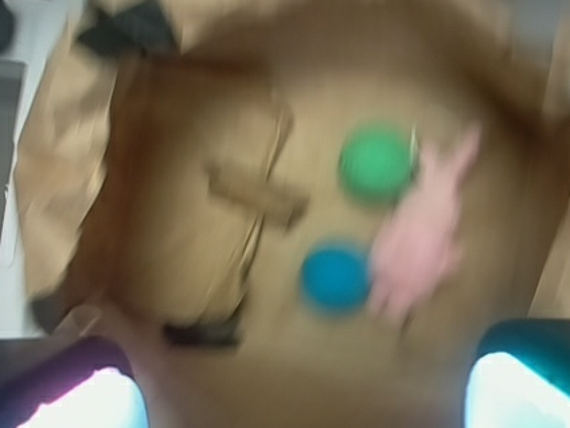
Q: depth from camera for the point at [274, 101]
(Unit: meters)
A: 0.272
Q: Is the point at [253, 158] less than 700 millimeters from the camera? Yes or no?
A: Yes.
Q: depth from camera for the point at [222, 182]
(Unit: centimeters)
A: 27.3
